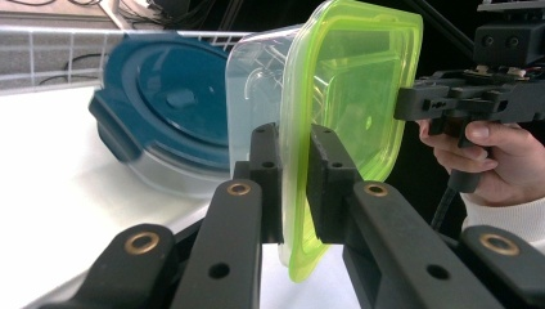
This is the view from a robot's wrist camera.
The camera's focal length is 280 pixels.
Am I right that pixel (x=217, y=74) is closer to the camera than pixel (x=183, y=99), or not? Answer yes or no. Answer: No.
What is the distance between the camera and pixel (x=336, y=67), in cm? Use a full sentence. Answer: From the look of it, pixel (x=336, y=67) is 17.5 centimeters from the camera.
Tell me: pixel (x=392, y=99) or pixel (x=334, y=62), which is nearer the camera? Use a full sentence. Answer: Of pixel (x=392, y=99) and pixel (x=334, y=62), the one in front from the camera's view is pixel (x=334, y=62).
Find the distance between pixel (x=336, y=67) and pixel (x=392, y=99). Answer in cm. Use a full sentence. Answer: Pixel (x=336, y=67) and pixel (x=392, y=99) sit about 5.9 centimeters from each other.
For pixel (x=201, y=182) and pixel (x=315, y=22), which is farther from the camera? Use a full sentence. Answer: Of pixel (x=201, y=182) and pixel (x=315, y=22), the one with the larger depth is pixel (x=201, y=182).
